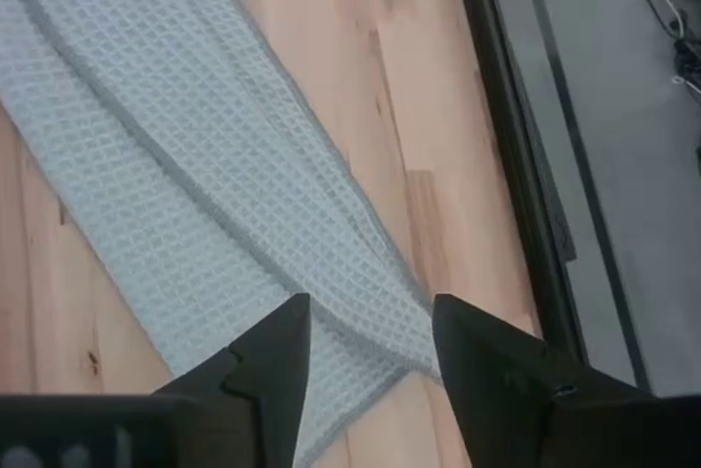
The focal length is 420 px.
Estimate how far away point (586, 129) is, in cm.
182.2
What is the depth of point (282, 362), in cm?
7.2
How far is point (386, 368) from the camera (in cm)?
26.4
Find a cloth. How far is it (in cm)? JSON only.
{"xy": [179, 143], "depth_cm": 24.1}
